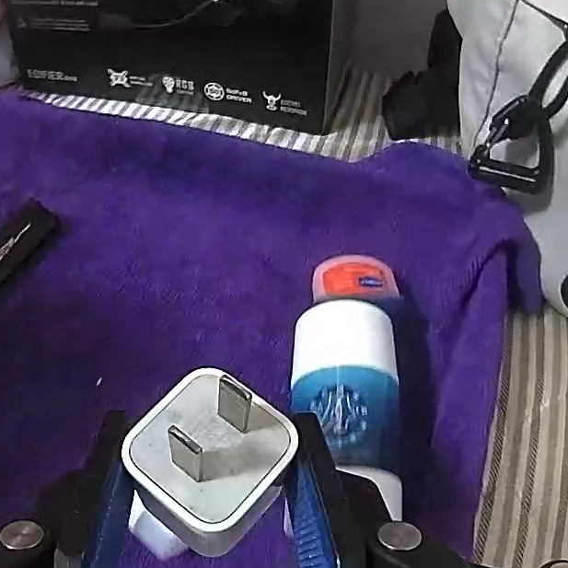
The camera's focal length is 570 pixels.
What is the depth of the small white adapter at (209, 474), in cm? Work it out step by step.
True span ~ 2.9 cm
Opposite edges: (143, 417), (258, 517)
Span in the image = sqrt((258 - 143)**2 + (517 - 417)**2) = 152 px
Distance from the camera = focal length * true span / span in the image = 570 * 2.9 / 152 = 10.9 cm
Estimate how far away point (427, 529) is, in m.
0.148
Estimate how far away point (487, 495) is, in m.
0.178
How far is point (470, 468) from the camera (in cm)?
15.1
